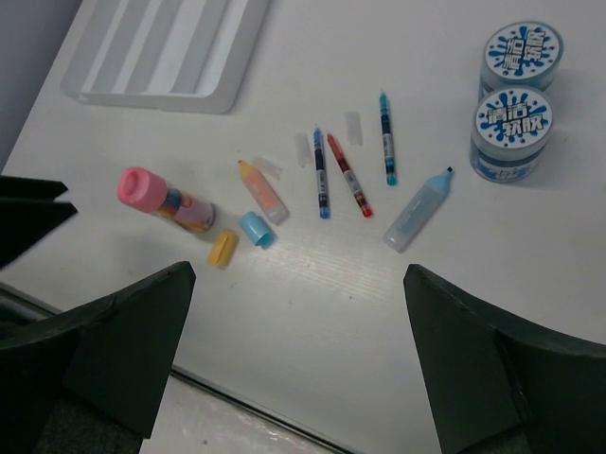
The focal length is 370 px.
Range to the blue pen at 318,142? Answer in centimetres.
44.9 centimetres
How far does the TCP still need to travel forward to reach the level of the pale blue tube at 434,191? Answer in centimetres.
18.9 centimetres
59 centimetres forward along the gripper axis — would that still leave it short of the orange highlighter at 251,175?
No
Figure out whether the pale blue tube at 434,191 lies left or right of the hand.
Right
